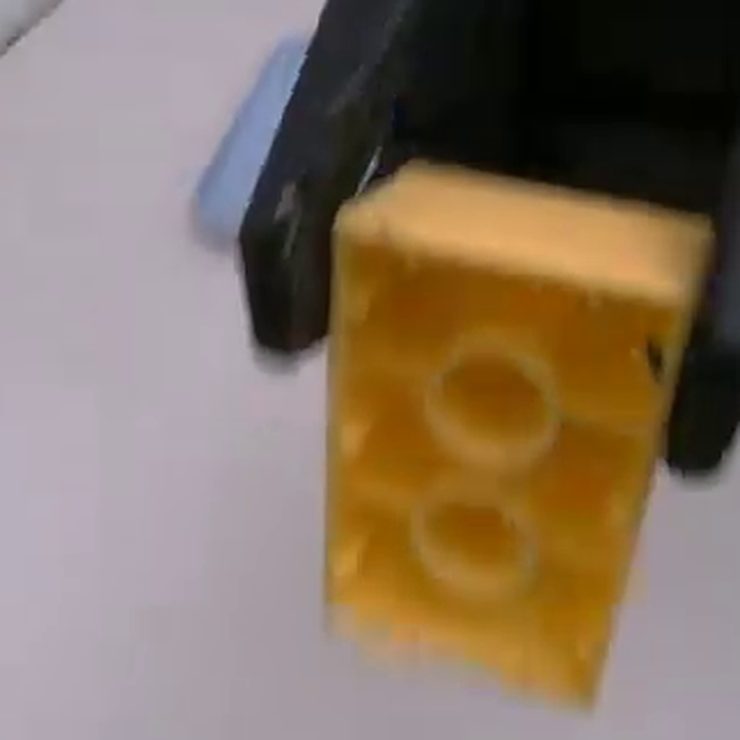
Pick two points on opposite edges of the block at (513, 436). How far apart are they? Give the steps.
Actual span: about 2.8 cm
Edge pixels: (332, 395), (653, 468)
Span in the image = sqrt((653 - 332)^2 + (468 - 395)^2) = 329 px
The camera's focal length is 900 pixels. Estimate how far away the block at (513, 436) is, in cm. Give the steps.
Distance from the camera = focal length * actual span / span in the image = 900 * 2.8 / 329 = 7.7 cm
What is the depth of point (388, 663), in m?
0.335
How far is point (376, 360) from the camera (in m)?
0.076
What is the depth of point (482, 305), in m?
0.071
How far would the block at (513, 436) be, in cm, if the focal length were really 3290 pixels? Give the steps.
Distance from the camera = focal length * actual span / span in the image = 3290 * 2.8 / 329 = 28.0 cm
